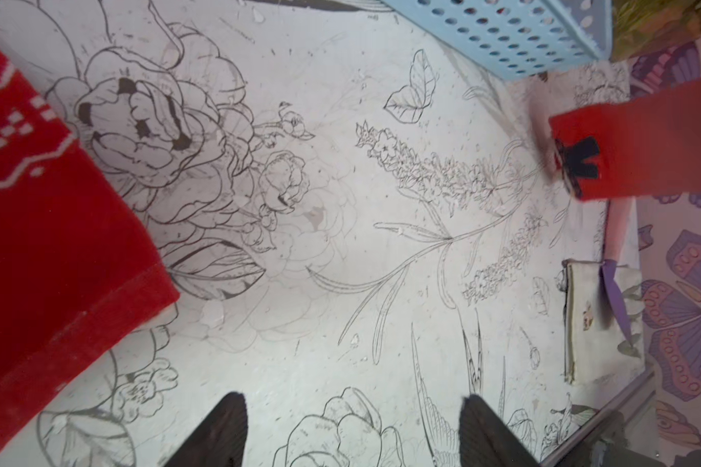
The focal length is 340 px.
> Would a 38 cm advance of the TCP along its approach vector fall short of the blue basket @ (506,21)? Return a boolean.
false
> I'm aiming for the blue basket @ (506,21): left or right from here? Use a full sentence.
The blue basket @ (506,21) is positioned to the gripper's right.
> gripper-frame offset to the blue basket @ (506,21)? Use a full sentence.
The hand-frame displacement from the fingertips to the blue basket @ (506,21) is 10.4 cm right, 9.5 cm up and 20.6 cm forward.
